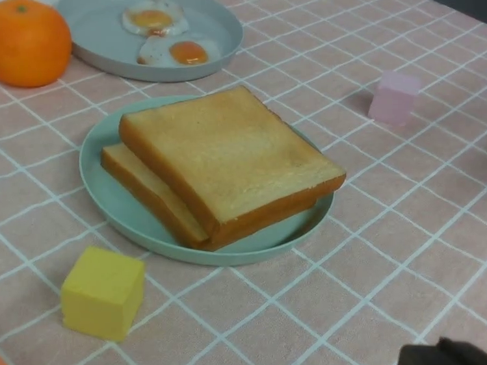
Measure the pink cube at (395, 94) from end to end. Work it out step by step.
Real size ≈ 5.5 cm
Opposite edges: (386, 123), (403, 74)
Size in pixels = √((403 - 386)² + (123 - 74)²) = 52 px
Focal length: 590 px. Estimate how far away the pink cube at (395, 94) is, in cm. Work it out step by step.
Distance = focal length × real size / size in pixels = 590 × 5.5 / 52 = 62.4 cm
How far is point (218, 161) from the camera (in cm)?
43.5
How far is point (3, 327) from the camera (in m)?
0.34
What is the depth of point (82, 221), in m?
0.43
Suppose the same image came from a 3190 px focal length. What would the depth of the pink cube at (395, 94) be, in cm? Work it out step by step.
Distance = focal length × real size / size in pixels = 3190 × 5.5 / 52 = 337.4 cm
